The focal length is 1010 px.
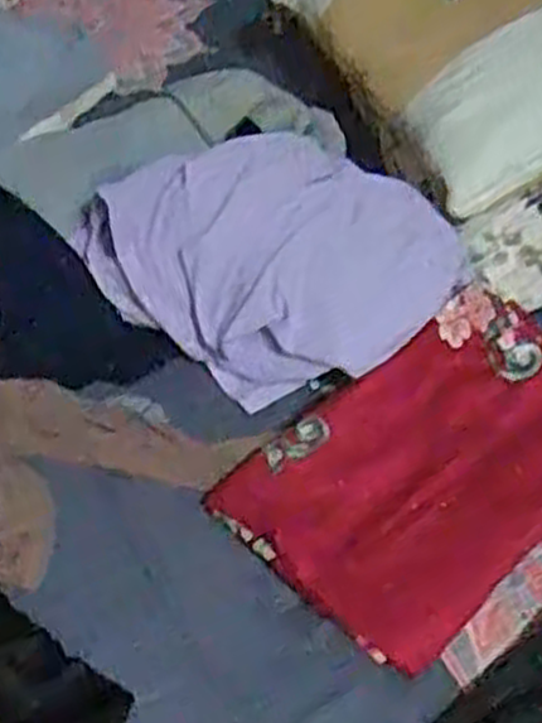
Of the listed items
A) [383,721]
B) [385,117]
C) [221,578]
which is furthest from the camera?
[385,117]

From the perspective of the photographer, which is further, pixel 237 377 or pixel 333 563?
pixel 237 377

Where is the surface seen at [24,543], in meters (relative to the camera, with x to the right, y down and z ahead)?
(-0.166, 0.123, 0.677)

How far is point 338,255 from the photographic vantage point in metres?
0.756

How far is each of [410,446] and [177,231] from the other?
0.238 m

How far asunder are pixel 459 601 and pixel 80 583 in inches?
9.85

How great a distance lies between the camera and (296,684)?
63.2cm

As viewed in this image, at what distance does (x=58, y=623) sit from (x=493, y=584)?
0.286 meters

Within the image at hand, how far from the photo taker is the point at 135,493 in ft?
2.333

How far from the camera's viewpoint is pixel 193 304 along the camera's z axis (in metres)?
0.766

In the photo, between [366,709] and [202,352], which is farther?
[202,352]

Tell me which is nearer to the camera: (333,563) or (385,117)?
(333,563)

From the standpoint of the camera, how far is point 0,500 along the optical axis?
27.23 inches

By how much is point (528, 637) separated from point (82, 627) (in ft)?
0.937

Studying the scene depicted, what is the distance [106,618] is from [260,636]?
10.1 centimetres

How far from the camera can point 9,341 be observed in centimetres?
77.3

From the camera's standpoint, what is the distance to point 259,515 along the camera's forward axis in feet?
2.286

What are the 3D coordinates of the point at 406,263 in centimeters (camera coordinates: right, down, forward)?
(10.2, -7.4, 76.5)

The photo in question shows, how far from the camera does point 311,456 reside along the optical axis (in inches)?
28.35

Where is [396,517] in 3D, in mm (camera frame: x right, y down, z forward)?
(87, 108, 697)

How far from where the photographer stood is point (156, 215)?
773mm

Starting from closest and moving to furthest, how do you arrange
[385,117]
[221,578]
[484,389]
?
1. [221,578]
2. [484,389]
3. [385,117]

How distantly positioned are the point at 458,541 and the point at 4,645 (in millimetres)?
305
